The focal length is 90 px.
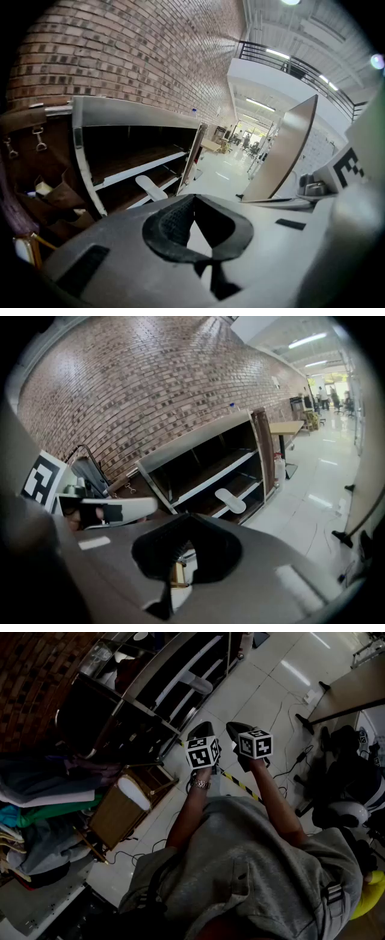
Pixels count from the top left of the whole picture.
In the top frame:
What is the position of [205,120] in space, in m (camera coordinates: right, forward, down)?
(0.290, 2.032, -0.765)

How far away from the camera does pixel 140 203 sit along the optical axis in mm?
534

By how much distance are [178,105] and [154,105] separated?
37.1 cm

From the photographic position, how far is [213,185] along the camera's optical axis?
1747 mm

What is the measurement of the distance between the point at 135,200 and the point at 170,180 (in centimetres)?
36.3

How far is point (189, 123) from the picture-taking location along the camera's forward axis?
23.20 inches

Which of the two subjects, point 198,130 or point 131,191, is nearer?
point 131,191

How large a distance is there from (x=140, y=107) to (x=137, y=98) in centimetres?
55.9

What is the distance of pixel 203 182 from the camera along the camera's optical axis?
5.702 feet

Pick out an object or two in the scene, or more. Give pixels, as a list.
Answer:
- brick wall [149,54]

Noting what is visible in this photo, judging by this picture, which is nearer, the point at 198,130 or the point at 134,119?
the point at 134,119

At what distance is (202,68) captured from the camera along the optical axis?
105.4 centimetres

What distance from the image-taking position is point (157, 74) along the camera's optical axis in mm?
644

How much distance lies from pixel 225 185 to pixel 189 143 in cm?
152.4

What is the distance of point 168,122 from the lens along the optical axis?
1.367ft

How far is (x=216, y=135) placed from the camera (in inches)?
126.46

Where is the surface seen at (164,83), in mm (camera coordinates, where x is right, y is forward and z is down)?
(-293, 764, -696)

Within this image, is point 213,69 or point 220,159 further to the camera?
point 220,159
